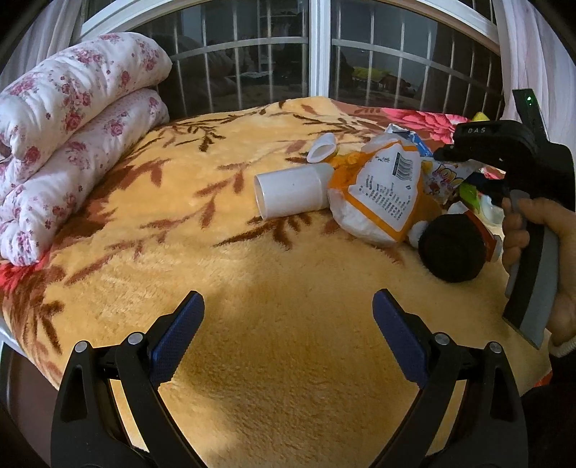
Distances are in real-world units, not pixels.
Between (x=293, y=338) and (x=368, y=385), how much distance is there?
0.054 m

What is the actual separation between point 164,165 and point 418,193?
1.138ft

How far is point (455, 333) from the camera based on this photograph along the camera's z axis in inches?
4.40

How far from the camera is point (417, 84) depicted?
22.02 inches

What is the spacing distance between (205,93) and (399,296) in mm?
819

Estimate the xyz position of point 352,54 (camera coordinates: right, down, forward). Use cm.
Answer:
(20.4, -58.4, 52.1)

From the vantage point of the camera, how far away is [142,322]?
0.393 ft

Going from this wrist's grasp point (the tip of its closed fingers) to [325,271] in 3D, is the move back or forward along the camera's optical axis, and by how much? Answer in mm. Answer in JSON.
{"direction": "forward", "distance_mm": 34}

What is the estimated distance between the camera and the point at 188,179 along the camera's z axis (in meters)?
0.276

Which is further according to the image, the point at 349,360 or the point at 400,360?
the point at 349,360

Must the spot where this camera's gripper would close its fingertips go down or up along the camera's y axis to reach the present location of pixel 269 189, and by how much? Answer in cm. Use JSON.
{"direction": "up", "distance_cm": 7.4}

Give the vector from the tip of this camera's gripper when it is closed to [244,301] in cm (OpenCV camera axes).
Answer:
(-3.0, 1.1, 1.2)

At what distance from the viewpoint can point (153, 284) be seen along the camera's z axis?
0.146m

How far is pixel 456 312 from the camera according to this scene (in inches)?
4.89

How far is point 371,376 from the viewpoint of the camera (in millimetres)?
102

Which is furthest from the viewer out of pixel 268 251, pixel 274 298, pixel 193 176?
pixel 193 176

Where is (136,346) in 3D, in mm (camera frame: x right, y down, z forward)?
(-58, 43, 61)

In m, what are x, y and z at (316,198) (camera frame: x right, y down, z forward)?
(0.026, -0.034, 0.205)

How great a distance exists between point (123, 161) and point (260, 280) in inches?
15.71

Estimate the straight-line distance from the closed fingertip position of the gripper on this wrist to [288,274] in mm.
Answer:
32

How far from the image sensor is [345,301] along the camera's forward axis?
0.143 metres

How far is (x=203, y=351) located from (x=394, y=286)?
139 mm

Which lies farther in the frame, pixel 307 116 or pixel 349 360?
pixel 307 116

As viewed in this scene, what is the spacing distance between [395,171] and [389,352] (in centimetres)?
15.4

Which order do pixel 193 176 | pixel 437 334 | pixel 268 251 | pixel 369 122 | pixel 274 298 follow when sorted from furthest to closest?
pixel 369 122
pixel 193 176
pixel 268 251
pixel 274 298
pixel 437 334

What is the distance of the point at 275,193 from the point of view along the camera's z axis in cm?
19.5
